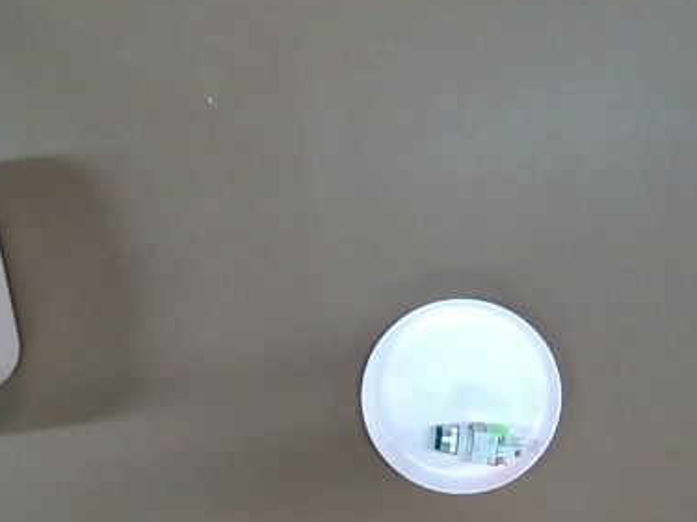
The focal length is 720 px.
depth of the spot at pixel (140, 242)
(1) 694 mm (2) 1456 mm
1
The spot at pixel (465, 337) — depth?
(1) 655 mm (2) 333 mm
1
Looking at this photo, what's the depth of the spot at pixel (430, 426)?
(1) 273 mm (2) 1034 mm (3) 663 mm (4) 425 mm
3
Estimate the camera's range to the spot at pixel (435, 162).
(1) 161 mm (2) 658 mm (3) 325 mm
2
